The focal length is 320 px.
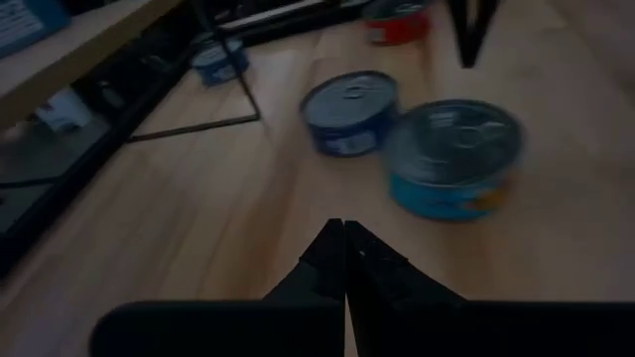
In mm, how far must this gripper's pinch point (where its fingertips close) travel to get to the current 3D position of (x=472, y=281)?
99

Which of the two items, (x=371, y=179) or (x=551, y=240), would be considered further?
(x=371, y=179)

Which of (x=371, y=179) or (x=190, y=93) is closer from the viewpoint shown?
(x=371, y=179)

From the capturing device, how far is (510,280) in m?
0.165

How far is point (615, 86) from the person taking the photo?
23.5 cm

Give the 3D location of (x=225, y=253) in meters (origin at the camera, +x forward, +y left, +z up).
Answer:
(0.234, 0.068, -0.053)

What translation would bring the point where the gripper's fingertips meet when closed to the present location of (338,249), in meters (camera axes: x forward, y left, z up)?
(-0.028, 0.005, 0.002)

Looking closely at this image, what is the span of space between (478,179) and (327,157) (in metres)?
0.131

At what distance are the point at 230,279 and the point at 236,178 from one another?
102mm

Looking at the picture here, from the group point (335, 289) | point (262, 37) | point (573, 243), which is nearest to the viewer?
point (335, 289)

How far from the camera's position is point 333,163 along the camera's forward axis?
268 mm

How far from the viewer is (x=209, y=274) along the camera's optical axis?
22.6cm

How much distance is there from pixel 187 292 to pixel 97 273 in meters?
0.101

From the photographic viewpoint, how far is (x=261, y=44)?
1.757 feet

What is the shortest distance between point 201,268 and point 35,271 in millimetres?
186

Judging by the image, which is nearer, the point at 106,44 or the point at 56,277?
the point at 106,44

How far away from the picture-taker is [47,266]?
11.42 inches

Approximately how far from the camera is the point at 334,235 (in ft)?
0.301

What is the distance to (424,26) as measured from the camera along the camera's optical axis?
0.379 metres

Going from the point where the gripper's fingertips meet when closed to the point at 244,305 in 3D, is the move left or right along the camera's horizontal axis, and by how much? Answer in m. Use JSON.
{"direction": "left", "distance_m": 0.018}

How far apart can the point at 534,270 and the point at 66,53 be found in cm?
27.0

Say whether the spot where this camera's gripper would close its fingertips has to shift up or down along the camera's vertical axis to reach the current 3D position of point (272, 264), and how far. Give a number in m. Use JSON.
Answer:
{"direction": "down", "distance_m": 0.037}

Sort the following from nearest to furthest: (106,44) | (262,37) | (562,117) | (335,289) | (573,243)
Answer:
(335,289), (573,243), (106,44), (562,117), (262,37)

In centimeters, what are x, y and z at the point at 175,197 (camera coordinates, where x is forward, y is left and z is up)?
(30.0, 13.5, -1.6)

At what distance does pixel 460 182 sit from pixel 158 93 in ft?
1.521

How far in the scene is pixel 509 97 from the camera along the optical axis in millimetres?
262

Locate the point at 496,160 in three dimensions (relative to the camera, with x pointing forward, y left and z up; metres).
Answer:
(0.177, -0.098, 0.012)
